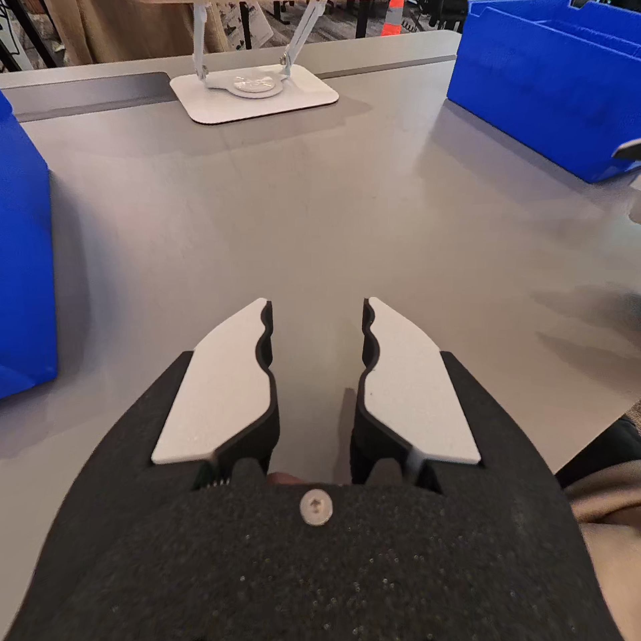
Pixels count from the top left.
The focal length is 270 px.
**I want to know how far the spot at pixel (437, 276) is from the spot at pixel (303, 173). Use cm. Use a full sentence.**
Measured in 3D, the distance from the spot at pixel (437, 276) to the spot at pixel (303, 173) is 19.2 cm.

**Find the real distance, not the image one, between the spot at pixel (397, 213) and the spot at pixel (276, 86). Use cm. Use a full sentence.**
The straight-line distance between the spot at pixel (397, 213) and the spot at pixel (276, 86) is 31.6 cm.

**distance from camera to the spot at pixel (303, 173) in cm? Use a full sentence.**
Along the camera's viewing axis, the spot at pixel (303, 173) is 30.7 cm out.

**Is the spot at pixel (563, 504) more remote from the camera than the spot at pixel (276, 86)? (Y/N)**
N

**Give me the range from the camera to the spot at pixel (255, 416). Use cm. Use a full sentence.**
The spot at pixel (255, 416) appears at a camera distance of 7.0 cm.

**Can you estimate how far the spot at pixel (563, 504) is from the spot at pixel (255, 416) in cm? Use a full sentence.**
The distance from the spot at pixel (255, 416) to the spot at pixel (563, 504) is 6.8 cm.

**What distance separates the spot at pixel (437, 276) from the camera in cm? Use a full sentence.**
Looking through the camera, the spot at pixel (437, 276) is about 23.4 cm away.

**Tell me the distance between the camera and the spot at pixel (100, 290). Use cm. Tell me briefly.**
The depth of the spot at pixel (100, 290) is 20.9 cm.

